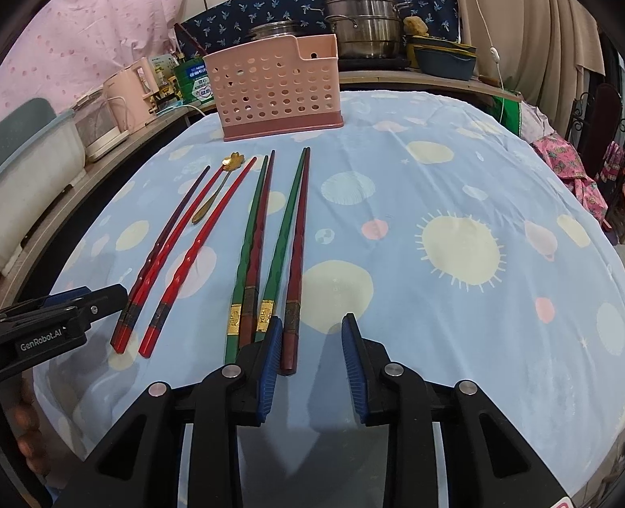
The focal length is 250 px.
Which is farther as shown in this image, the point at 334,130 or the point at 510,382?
the point at 334,130

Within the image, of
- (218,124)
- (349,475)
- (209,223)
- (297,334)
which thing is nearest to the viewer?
(349,475)

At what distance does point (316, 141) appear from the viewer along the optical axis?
280mm

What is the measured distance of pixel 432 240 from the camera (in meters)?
0.154

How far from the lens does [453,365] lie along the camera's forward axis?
0.325 feet

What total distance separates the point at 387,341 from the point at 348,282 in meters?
0.042

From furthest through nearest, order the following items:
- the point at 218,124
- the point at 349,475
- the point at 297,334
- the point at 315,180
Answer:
the point at 218,124 → the point at 315,180 → the point at 297,334 → the point at 349,475

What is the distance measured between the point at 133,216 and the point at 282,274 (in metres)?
0.230

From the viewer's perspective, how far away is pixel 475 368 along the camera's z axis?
0.095 m

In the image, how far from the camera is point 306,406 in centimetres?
9.9

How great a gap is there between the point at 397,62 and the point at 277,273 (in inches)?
35.98

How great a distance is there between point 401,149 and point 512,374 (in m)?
0.234

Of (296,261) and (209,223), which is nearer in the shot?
(296,261)

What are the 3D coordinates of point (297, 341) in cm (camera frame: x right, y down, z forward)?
(-0.8, 4.4, 12.2)

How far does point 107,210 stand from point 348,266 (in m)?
0.378

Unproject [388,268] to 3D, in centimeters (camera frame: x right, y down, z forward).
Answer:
(4.6, 0.8, 14.6)

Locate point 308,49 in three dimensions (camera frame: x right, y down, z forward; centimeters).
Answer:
(-0.6, -30.6, 27.8)

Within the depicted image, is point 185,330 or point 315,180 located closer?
point 185,330

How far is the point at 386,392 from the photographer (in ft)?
0.222

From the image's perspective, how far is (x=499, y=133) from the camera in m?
0.281

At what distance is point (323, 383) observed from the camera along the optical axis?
10.6 centimetres

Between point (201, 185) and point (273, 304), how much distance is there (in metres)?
0.193

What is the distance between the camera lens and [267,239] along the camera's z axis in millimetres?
177
